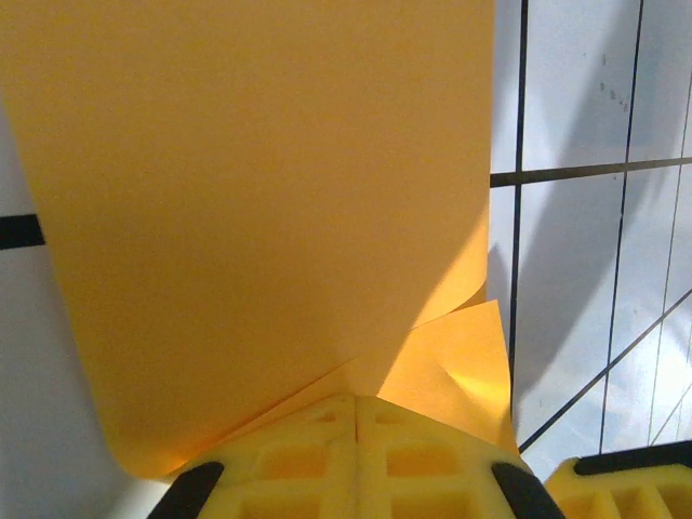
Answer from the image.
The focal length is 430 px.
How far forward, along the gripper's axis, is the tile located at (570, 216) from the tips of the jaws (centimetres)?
8.3 cm ahead.
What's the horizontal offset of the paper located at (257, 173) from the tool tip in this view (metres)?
Roughly 0.016 m to the left.
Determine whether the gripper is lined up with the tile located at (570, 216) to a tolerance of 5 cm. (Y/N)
N.
